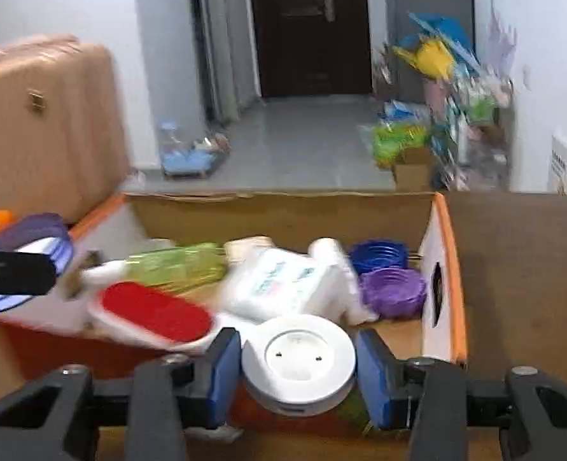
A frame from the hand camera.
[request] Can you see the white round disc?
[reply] yes
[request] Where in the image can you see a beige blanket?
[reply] no beige blanket visible
